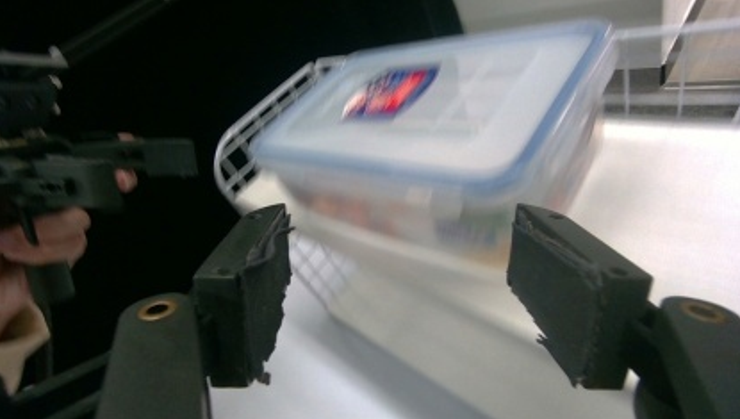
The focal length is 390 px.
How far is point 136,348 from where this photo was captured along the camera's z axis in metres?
0.057

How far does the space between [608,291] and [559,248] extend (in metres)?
0.015

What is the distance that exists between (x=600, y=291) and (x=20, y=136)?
0.332 meters

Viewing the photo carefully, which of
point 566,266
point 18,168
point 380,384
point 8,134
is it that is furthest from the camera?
point 380,384

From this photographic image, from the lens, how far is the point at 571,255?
7.8 cm

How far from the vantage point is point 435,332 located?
0.393m

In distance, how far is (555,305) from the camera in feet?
0.269

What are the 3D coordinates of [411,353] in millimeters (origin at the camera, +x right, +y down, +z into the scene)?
(41, 144, 387)

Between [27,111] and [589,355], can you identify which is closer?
[589,355]

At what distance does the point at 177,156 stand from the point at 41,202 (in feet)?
0.273

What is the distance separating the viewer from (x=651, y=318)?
6.9 cm

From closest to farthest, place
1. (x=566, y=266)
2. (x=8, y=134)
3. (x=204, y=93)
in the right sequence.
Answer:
1. (x=566, y=266)
2. (x=8, y=134)
3. (x=204, y=93)

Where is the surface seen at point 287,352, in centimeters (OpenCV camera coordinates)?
(-9.6, 16.7, 45.3)

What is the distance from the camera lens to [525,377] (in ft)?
1.084

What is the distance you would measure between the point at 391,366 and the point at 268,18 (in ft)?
3.212

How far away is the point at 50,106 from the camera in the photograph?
274mm

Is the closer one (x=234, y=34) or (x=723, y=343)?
(x=723, y=343)

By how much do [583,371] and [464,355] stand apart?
315 millimetres

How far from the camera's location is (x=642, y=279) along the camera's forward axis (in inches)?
2.62

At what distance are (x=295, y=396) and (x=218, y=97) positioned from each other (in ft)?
2.707

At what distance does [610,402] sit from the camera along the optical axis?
0.962ft

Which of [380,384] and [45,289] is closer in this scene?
[45,289]

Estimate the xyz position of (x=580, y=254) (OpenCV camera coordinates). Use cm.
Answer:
(4.1, 0.9, 7.6)
